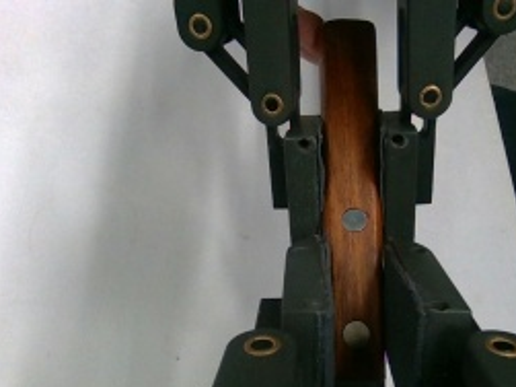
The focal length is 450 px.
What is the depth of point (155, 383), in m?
0.150
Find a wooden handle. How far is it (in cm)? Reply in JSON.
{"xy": [348, 71], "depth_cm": 9.2}
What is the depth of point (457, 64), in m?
0.107
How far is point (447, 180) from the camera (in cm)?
18.1
